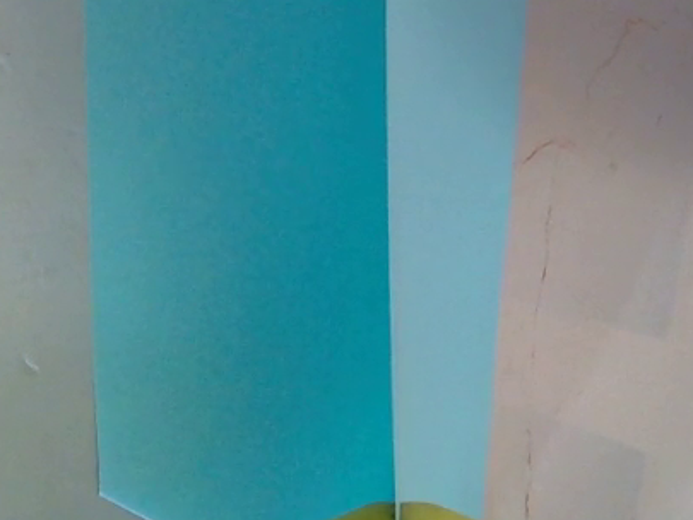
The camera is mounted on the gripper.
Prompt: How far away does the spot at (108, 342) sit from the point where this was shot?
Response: Looking through the camera, the spot at (108, 342) is about 9.2 cm away.

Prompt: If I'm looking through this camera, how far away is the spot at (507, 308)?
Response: From where the picture was taken, the spot at (507, 308) is about 16.9 cm away.

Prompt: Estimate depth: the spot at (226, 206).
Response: Looking through the camera, the spot at (226, 206) is about 9.2 cm away.

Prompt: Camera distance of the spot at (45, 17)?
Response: Along the camera's viewing axis, the spot at (45, 17) is 8.0 cm out.

